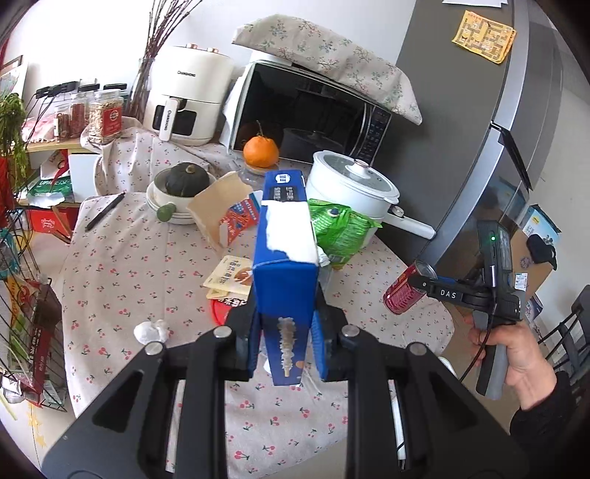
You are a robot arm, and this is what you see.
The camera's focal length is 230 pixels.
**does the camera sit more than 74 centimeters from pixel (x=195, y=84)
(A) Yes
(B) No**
B

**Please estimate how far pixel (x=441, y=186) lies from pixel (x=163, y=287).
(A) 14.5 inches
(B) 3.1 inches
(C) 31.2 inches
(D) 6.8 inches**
C

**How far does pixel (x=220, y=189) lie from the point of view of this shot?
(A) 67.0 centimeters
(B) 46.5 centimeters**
B

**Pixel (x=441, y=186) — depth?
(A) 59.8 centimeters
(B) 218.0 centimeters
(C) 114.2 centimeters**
A

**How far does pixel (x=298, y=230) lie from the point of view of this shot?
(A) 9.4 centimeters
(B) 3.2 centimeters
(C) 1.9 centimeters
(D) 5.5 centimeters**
A

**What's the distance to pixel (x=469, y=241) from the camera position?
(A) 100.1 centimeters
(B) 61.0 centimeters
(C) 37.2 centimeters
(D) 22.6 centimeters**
B

